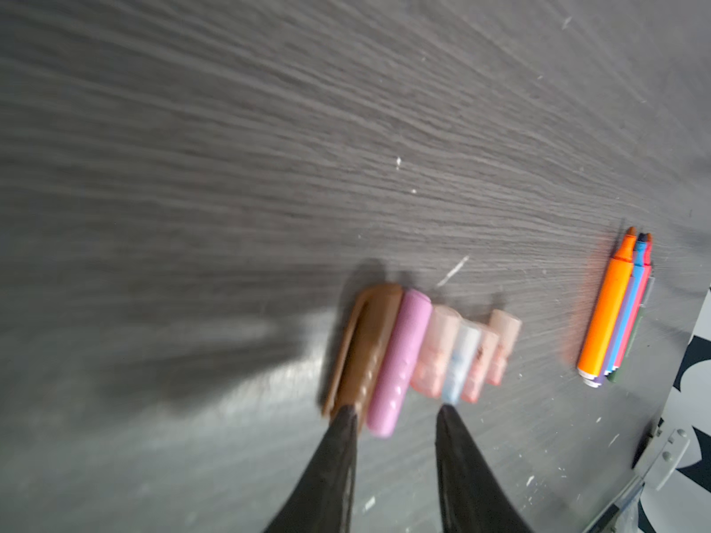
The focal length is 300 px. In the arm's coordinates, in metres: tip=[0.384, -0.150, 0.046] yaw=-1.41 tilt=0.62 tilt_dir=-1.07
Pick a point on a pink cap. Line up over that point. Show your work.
Pink cap: pixel (396, 365)
Going straight down, the gripper lands at: (356, 383)
Error right in the image ≈ 0.018 m
Error up in the image ≈ 0.002 m
Image right, in the arm's axes = (cos(yaw), sin(yaw)) = (cos(-1.41), sin(-1.41)) = (0.160, -0.987)
Image up, in the arm's axes = (-sin(yaw), cos(yaw)) = (0.987, 0.160)
Move = error right × image right + error up × image up = 0.018 × (0.160, -0.987) + 0.002 × (0.987, 0.160) = (0.005, -0.017) m
Target = tip + move = (0.384, -0.150) + (0.005, -0.017) = (0.389, -0.167) m
Distance to move = √(0.005² + (-0.017)²) = 0.018 m
Lined up before moving (within 0.02 m)? 0.018 < 0.02, so yes
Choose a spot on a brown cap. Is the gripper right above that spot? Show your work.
Brown cap: pixel (362, 352)
Going straight down, the gripper lands at: (356, 383)
Error right in the image ≈ 0.003 m
Error up in the image ≈ 0.012 m
Image right, in the arm's axes = (cos(yaw), sin(yaw)) = (cos(-1.41), sin(-1.41)) = (0.160, -0.987)
Image up, in the arm's axes = (-sin(yaw), cos(yaw)) = (0.987, 0.160)
Move = error right × image right + error up × image up = 0.003 × (0.160, -0.987) + 0.012 × (0.987, 0.160) = (0.012, -0.001) m
Target = tip + move = (0.384, -0.150) + (0.012, -0.001) = (0.396, -0.151) m
Distance to move = √(0.012² + (-0.001)²) = 0.012 m
Lined up (within 0.02 m)? 0.012 < 0.02, so yes
